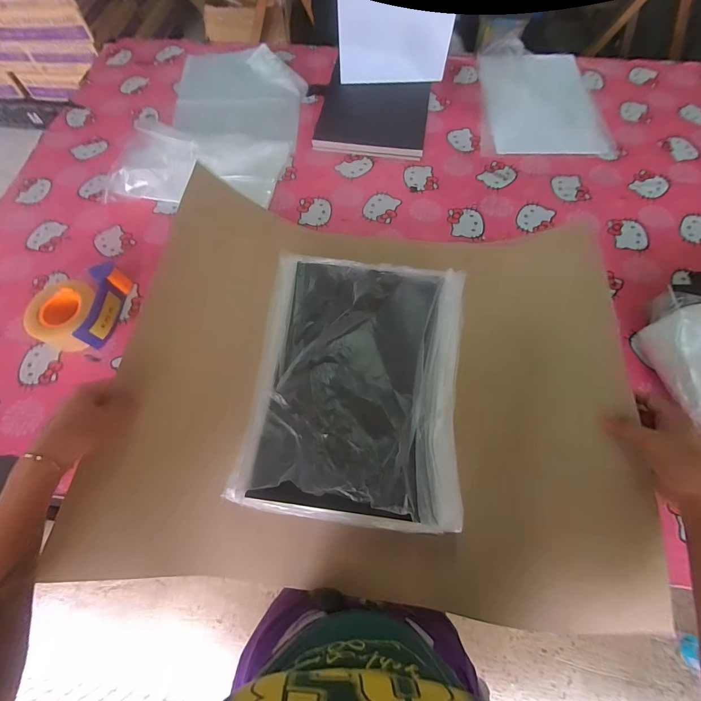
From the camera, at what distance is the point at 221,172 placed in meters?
0.794

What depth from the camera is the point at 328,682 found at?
246 millimetres

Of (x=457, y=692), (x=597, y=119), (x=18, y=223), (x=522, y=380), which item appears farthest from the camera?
(x=597, y=119)

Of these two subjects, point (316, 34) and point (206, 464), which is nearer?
point (206, 464)

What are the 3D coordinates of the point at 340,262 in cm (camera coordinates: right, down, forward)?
(-1.8, -15.2, 61.3)

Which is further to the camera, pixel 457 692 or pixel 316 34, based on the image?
pixel 316 34

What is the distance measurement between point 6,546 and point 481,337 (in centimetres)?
62.5

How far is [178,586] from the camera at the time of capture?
1273 mm

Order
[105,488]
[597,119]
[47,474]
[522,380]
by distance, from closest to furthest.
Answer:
[47,474]
[105,488]
[522,380]
[597,119]

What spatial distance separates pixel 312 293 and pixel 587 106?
89.3cm

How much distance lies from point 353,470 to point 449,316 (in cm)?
27.4

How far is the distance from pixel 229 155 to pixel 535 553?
37.35 inches

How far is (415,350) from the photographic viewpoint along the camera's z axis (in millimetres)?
535

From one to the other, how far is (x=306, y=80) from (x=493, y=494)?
1106mm

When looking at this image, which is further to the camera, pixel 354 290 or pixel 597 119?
pixel 597 119

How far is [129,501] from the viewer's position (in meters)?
0.465

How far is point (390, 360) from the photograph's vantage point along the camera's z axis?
1.765ft

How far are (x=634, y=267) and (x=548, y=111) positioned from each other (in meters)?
0.478

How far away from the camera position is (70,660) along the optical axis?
1.121 metres

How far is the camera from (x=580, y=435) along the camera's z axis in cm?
44.5

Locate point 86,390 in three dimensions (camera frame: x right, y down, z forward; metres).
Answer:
(-0.302, 0.046, 0.405)

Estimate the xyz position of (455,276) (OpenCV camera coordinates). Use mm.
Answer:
(175, -124, 589)

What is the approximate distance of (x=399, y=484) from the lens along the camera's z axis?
45.1 cm
